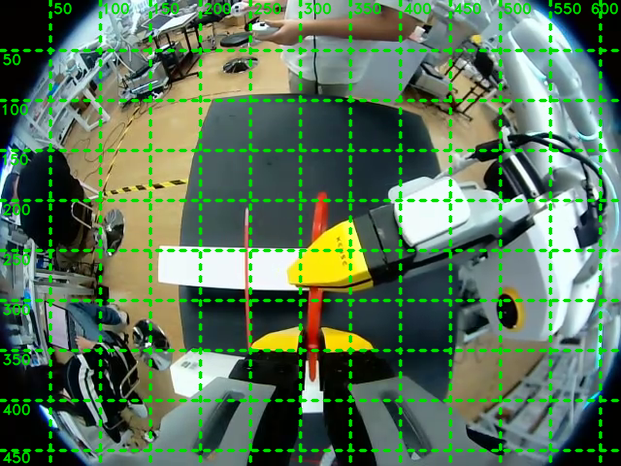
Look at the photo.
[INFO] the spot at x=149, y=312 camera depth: 98.3 cm
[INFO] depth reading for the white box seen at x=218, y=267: 28.5 cm
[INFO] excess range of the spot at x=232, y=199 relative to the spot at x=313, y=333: 30.7 cm
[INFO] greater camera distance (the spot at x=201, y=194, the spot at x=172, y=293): the spot at x=172, y=293
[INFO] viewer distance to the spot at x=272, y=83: 138.6 cm
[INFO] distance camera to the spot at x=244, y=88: 134.7 cm
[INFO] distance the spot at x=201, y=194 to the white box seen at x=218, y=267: 21.9 cm
